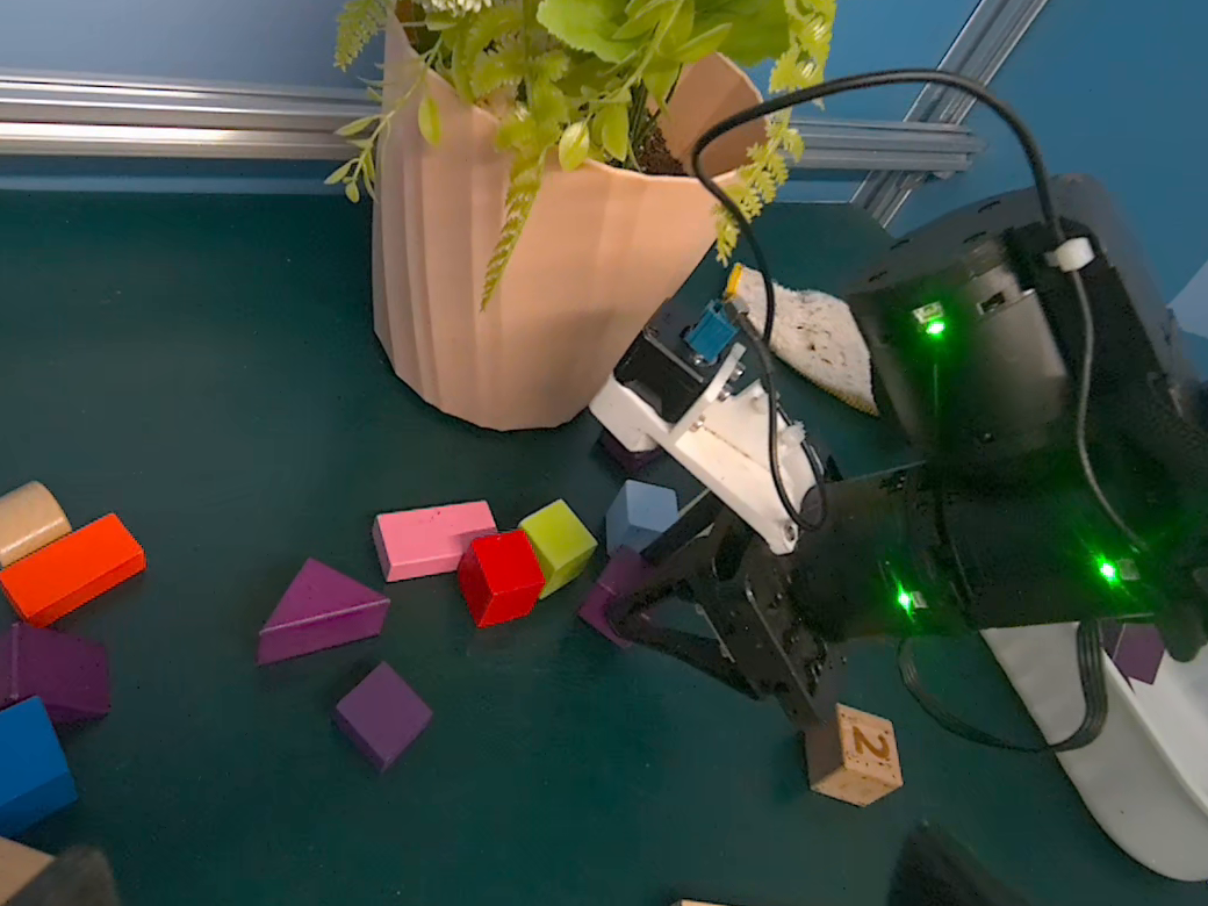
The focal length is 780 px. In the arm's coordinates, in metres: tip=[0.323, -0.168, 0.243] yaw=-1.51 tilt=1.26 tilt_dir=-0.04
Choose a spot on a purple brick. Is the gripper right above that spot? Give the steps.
Purple brick: pixel (605, 591)
Going straight down, the gripper lands: below the image
Offset right in the image ≈ 0.110 m
Offset up in the image ≈ 0.169 m
Image right, in the arm's axes = (cos(yaw), sin(yaw)) = (cos(-1.51), sin(-1.51)) = (0.061, -0.998)
Image up, in the arm's axes = (-sin(yaw), cos(yaw)) = (0.998, 0.061)
Move = offset right × image right + offset up × image up = 0.110 × (0.061, -0.998) + 0.169 × (0.998, 0.061) = (0.175, -0.099) m
New position = tip + move = (0.323, -0.168) + (0.175, -0.099) = (0.498, -0.267) m
Distance to move = √(0.175² + (-0.099)²) = 0.201 m
Lined up (within 0.02 m)? 0.201 ≥ 0.02, so no
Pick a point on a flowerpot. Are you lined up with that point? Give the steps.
Flowerpot: pixel (523, 303)
Going straight down, the gripper lands: below the image
Offset right in the image ≈ 0.049 m
Offset up in the image ≈ 0.264 m
Image right, in the arm's axes = (cos(yaw), sin(yaw)) = (cos(-1.51), sin(-1.51)) = (0.061, -0.998)
Image up, in the arm's axes = (-sin(yaw), cos(yaw)) = (0.998, 0.061)
Move = offset right × image right + offset up × image up = 0.049 × (0.061, -0.998) + 0.264 × (0.998, 0.061) = (0.266, -0.033) m
New position = tip + move = (0.323, -0.168) + (0.266, -0.033) = (0.589, -0.201) m
Distance to move = √(0.266² + (-0.033)²) = 0.268 m
Lined up (within 0.02 m)? 0.268 ≥ 0.02, so no
